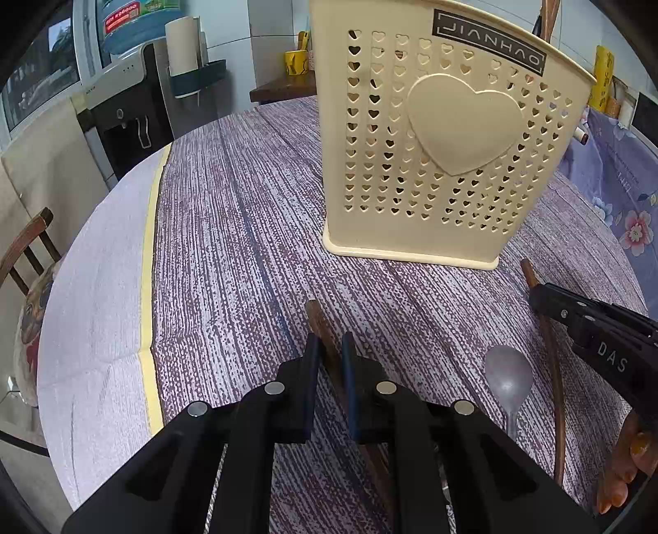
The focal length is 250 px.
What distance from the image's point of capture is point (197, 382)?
113 mm

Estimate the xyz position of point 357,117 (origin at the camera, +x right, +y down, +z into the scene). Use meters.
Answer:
(0.012, -0.067, 0.091)

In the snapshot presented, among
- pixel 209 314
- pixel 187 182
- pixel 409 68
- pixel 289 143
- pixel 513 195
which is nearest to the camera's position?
pixel 409 68

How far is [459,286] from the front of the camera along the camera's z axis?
149mm

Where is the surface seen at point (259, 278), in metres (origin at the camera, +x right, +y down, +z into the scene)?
(-0.044, 0.002, 0.154)

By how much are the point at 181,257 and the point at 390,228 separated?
0.493 ft

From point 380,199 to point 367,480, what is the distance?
0.467 ft

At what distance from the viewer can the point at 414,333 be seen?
0.131 metres

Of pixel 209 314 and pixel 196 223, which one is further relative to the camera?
pixel 196 223

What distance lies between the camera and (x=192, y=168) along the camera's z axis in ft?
0.815

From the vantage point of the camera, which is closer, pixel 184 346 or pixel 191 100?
pixel 184 346

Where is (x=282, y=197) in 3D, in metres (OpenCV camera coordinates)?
(-0.040, -0.066, 0.204)

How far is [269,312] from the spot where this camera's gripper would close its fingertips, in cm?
3.7

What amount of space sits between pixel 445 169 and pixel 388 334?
0.294 feet

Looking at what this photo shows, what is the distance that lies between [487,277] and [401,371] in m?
0.096

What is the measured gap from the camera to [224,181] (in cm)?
22.7

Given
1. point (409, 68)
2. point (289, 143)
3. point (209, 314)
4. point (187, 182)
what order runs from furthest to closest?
1. point (289, 143)
2. point (187, 182)
3. point (209, 314)
4. point (409, 68)

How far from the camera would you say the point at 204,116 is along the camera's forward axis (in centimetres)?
59.7

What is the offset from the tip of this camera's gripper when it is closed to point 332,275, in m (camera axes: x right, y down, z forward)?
(0.002, -0.035, 0.024)

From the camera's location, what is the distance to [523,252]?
167mm

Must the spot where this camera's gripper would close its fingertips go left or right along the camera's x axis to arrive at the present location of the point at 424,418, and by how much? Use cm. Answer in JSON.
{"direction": "right", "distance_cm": 2.8}

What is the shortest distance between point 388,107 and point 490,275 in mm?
133

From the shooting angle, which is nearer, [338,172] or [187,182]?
[338,172]

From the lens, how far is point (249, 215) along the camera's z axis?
0.189 metres

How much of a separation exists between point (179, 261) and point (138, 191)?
16.2 cm

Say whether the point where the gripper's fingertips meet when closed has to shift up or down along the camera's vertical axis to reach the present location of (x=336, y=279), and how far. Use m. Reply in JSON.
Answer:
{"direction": "up", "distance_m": 0.032}

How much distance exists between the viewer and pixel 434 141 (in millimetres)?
93
